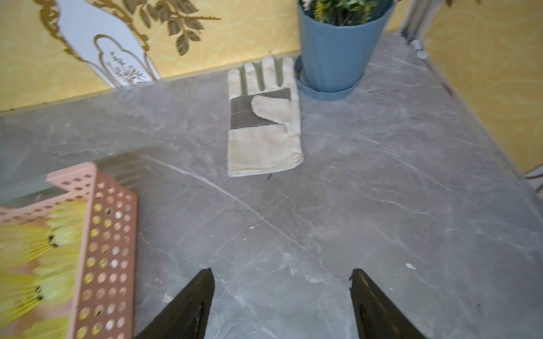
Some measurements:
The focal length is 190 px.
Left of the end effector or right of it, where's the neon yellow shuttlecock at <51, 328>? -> left
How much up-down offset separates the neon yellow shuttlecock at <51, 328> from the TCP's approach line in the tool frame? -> 17.7 centimeters down
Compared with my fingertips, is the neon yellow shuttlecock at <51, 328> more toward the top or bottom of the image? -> bottom
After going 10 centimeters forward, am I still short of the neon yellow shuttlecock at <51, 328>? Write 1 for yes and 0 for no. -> 0
